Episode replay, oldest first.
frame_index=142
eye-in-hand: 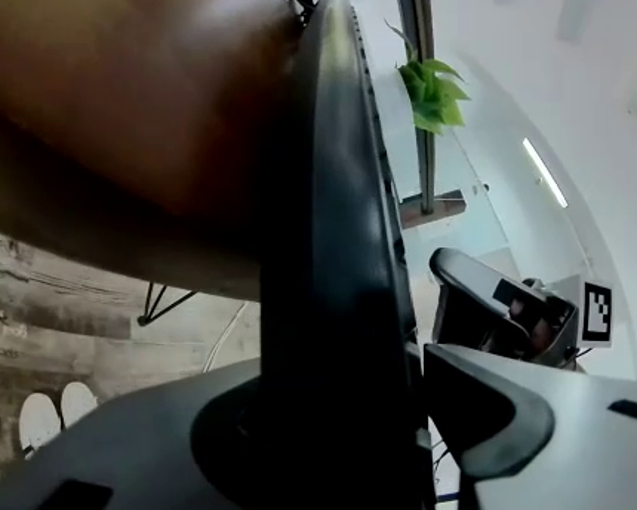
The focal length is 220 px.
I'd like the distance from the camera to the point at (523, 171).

223.7 cm

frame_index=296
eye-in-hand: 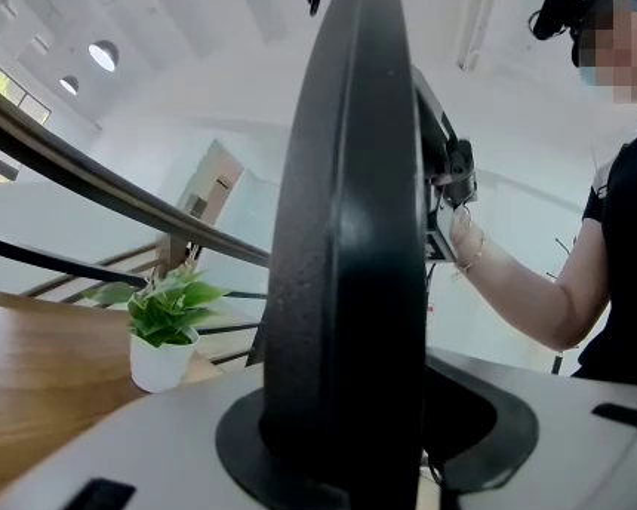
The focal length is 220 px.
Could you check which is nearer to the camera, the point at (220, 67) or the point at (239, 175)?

the point at (220, 67)

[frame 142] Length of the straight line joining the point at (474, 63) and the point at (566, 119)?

125.6 cm

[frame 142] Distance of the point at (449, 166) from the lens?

332.7 cm

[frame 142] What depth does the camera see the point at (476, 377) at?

6.2 cm

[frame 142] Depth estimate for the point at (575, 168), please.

95.2 cm

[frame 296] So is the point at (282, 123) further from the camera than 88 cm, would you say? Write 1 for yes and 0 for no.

1

